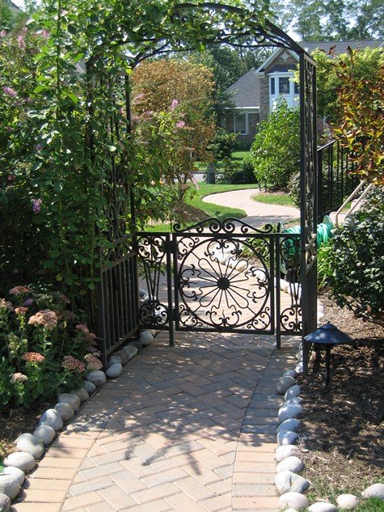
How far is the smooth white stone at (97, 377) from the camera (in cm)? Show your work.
Edge pixels: (86, 378), (106, 378)
Physical size ≈ 14.5 cm
Size in the image = 106 - 86 = 20 px
Focal length ≈ 680 px
Depth = focal length × physical size / size in the image = 680 × 14.5 / 20 = 493.0 cm
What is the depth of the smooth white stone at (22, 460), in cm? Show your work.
Edge pixels: (5, 457), (35, 466)
Physical size ≈ 17.0 cm
Size in the image = √((35 - 5)² + (466 - 457)²) = 31 px
Depth = focal length × physical size / size in the image = 680 × 17.0 / 31 = 372.9 cm
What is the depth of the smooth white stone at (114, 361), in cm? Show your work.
Edge pixels: (107, 364), (121, 360)
Physical size ≈ 12.0 cm
Size in the image = √((121 - 107)² + (364 - 360)²) = 15 px
Depth = focal length × physical size / size in the image = 680 × 12.0 / 15 = 544.0 cm
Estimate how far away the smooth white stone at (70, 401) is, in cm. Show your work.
Edge pixels: (58, 395), (79, 407)
Physical size ≈ 15.9 cm
Size in the image = √((79 - 58)² + (407 - 395)²) = 24 px
Depth = focal length × physical size / size in the image = 680 × 15.9 / 24 = 450.5 cm
